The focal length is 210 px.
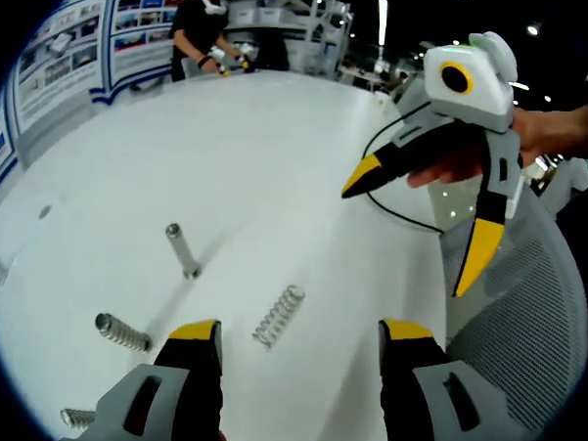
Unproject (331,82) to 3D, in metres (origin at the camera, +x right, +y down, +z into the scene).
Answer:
(0.238, -0.902, 1.126)

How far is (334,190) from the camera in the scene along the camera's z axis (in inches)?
10.66

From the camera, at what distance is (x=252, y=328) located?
0.455ft

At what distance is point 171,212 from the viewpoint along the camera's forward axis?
203mm

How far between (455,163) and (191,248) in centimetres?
25.9

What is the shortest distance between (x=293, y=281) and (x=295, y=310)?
0.03m

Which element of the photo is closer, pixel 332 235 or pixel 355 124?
pixel 332 235

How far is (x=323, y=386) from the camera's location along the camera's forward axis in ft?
0.37

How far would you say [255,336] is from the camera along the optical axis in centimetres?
13.4

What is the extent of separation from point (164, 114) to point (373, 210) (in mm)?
545

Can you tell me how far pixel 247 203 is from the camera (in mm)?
229

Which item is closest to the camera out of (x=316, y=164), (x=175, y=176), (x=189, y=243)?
(x=189, y=243)

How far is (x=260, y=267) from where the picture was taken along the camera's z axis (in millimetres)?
177

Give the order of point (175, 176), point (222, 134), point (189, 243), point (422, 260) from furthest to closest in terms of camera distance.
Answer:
point (222, 134) → point (175, 176) → point (422, 260) → point (189, 243)

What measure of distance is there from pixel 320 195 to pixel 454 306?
0.22 meters

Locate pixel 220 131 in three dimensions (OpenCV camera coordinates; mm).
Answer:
(-141, -172, 356)

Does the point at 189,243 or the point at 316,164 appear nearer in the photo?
the point at 189,243

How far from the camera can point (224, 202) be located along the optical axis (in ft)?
0.74

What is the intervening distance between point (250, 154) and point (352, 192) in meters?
0.19

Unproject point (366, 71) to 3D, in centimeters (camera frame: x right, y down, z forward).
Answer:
(183.1, -383.2, 409.2)

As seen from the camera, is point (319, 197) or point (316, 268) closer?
point (316, 268)

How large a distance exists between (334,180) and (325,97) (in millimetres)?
601

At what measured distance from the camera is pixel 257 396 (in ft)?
0.34
